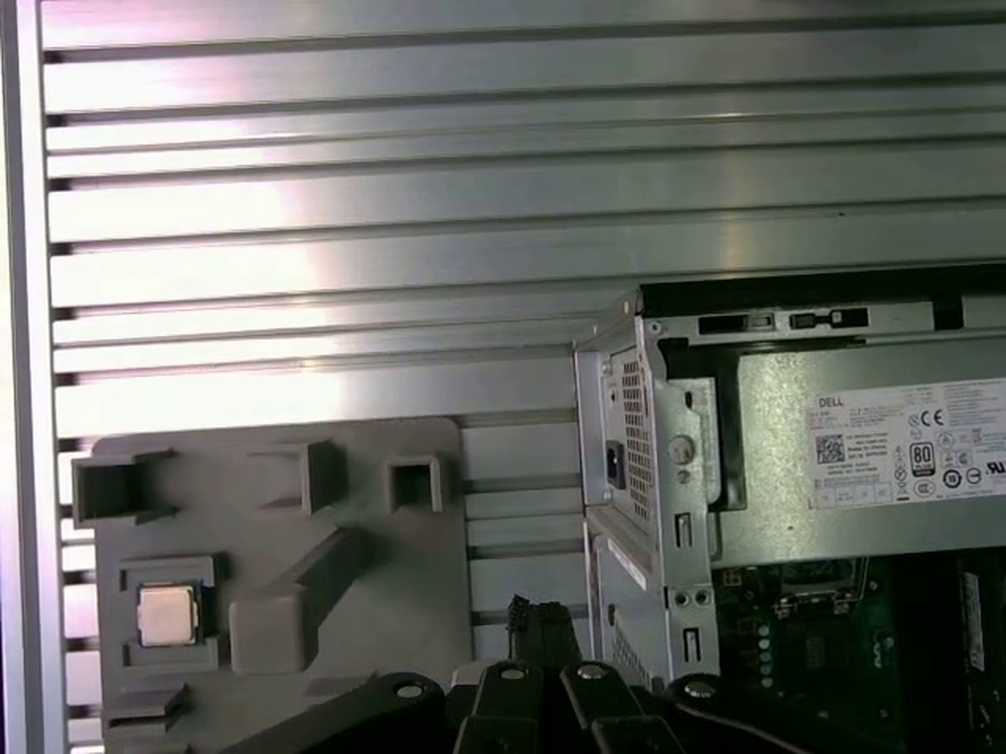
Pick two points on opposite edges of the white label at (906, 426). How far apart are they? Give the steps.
Physical size: about 4.2 cm
Edge pixels: (903, 386), (913, 502)
Apparent size = sqrt((913 - 903)^2 + (502 - 386)^2) = 116 px
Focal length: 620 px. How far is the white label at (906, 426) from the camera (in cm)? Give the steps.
Depth = focal length * physical size / apparent size = 620 * 4.2 / 116 = 22.4 cm
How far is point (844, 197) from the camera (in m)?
0.39
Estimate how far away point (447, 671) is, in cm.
36.8
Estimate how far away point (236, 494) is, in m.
0.37
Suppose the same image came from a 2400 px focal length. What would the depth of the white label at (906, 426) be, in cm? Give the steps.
Depth = focal length * physical size / apparent size = 2400 * 4.2 / 116 = 86.9 cm
